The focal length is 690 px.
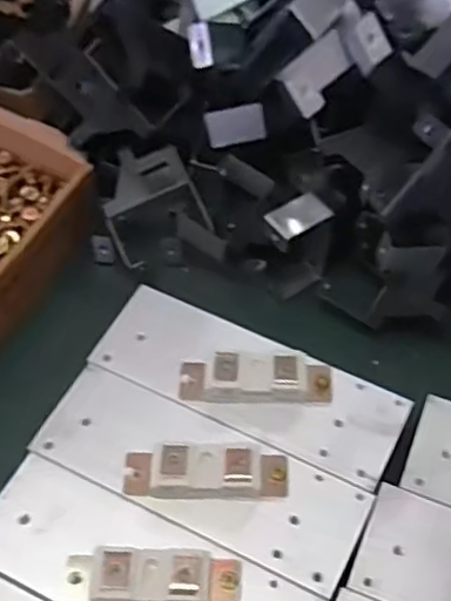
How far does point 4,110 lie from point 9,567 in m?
0.343

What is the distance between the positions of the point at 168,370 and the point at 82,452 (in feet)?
0.232

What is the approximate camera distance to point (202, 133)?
52.8 centimetres

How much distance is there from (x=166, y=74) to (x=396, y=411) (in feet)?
0.933

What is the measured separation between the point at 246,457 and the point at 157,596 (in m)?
0.087

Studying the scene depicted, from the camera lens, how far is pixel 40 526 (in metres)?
0.359

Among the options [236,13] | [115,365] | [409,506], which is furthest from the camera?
[236,13]

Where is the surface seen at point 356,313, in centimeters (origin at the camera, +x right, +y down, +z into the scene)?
(9.0, 1.1, 47.5)

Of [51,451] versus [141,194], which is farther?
[141,194]

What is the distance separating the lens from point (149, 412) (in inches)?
15.81

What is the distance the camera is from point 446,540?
35.3 cm

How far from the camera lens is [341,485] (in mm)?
373

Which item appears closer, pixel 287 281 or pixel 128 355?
pixel 128 355

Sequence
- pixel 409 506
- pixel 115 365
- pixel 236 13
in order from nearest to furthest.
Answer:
pixel 409 506 → pixel 115 365 → pixel 236 13

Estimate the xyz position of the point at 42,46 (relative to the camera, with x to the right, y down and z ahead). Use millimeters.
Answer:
(-128, -173, 538)

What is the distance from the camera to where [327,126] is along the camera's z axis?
535 millimetres

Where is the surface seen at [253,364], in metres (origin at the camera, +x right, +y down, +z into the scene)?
(0.016, 0.038, 0.401)

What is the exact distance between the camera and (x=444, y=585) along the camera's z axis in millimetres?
338

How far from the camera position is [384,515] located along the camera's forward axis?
0.362m

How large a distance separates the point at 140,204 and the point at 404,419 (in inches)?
9.35

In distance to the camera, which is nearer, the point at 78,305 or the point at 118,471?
the point at 118,471

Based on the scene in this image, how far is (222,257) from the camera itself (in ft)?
1.620

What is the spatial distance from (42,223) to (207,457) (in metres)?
0.207
